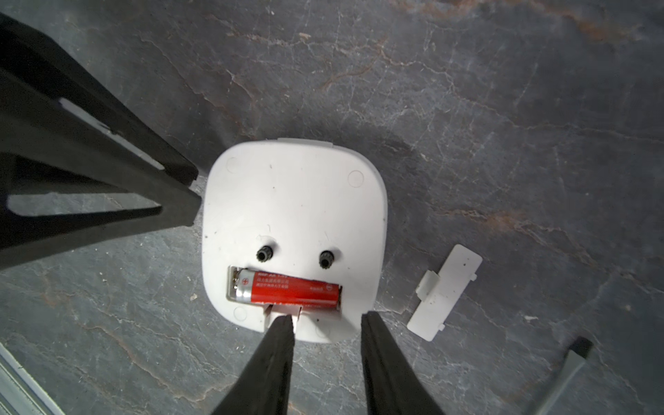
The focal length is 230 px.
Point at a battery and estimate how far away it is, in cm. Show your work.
Position in the image: (257, 287)
Edge pixels: (228, 283), (340, 297)
Span in the image = √((340 - 228)² + (297 - 283)²) = 113 px
Actual span ≈ 5.7 cm
Distance = focal length × actual span / span in the image = 230 × 5.7 / 113 = 11.6 cm
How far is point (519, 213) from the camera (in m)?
0.13
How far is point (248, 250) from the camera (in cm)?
11.7
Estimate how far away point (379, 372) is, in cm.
7.2
